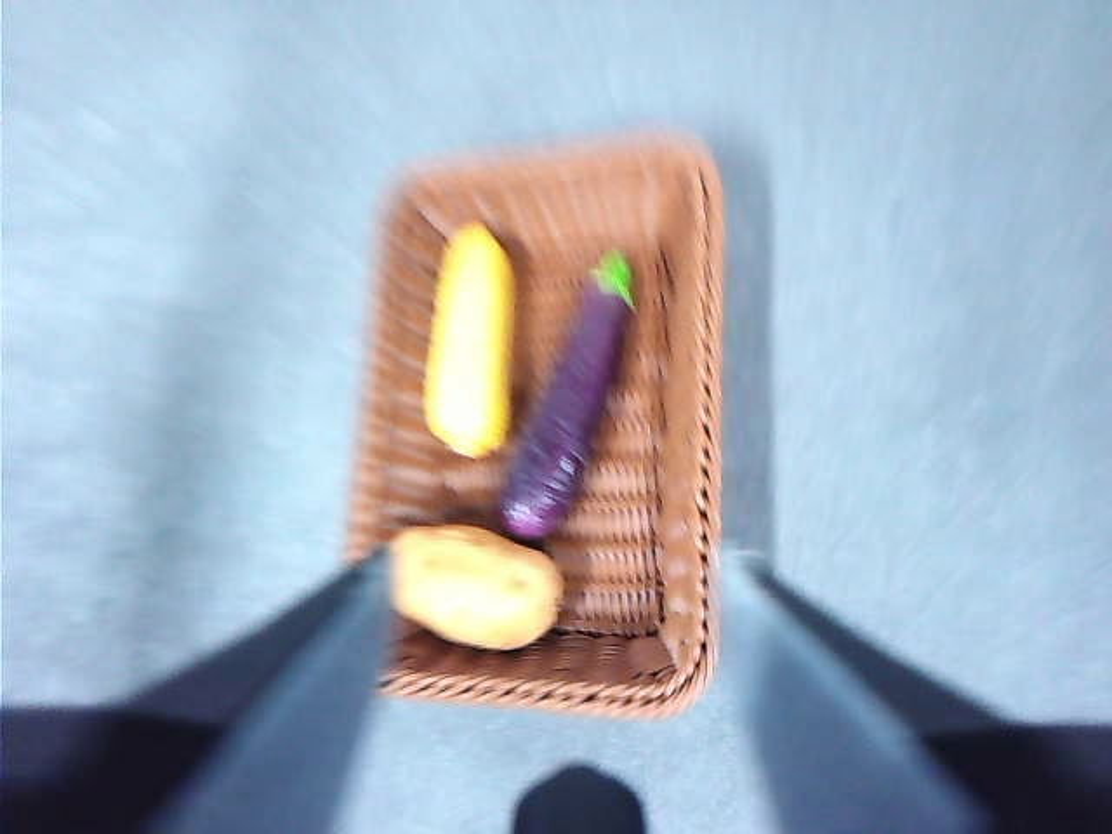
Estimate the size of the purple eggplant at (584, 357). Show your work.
Real span ≈ 17.3 cm
Edge pixels: (524, 538), (619, 253)
Apparent span = √((619 - 524)² + (538 - 253)²) = 300 px
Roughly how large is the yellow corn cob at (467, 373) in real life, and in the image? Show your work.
Real span ≈ 13.8 cm
Edge pixels: (465, 454), (473, 225)
Apparent span = √((473 - 465)² + (454 - 225)²) = 229 px
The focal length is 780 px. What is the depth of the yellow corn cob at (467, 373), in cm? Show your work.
Depth = focal length × real span / apparent span = 780 × 13.8 / 229 = 47.0 cm
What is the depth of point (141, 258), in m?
0.566
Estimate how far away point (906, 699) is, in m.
0.069
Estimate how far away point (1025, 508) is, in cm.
39.4
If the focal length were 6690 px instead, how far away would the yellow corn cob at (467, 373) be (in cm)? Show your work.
Depth = focal length × real span / apparent span = 6690 × 13.8 / 229 = 403.2 cm
